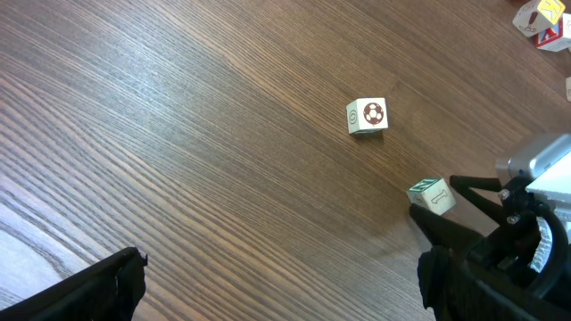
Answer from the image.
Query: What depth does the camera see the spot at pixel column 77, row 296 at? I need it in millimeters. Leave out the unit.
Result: 66
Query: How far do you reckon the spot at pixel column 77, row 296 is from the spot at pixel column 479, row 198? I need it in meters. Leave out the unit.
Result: 0.319
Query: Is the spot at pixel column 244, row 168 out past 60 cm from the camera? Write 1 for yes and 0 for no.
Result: 0
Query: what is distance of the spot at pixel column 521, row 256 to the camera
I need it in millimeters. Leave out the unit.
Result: 194
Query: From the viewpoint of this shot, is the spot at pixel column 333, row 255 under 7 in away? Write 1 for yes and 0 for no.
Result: 0
